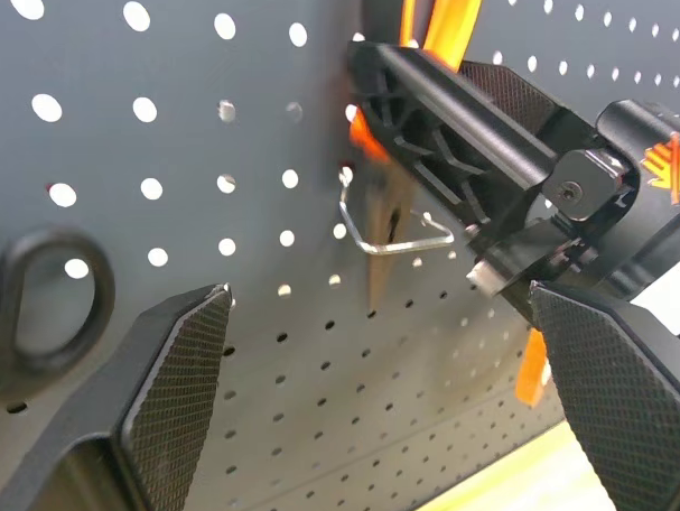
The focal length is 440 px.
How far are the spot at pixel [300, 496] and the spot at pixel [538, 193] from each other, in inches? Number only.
9.0
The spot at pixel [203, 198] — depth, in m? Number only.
0.147
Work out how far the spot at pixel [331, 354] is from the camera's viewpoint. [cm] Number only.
21.4
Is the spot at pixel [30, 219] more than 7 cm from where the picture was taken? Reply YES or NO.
YES
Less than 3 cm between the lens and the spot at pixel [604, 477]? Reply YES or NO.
NO
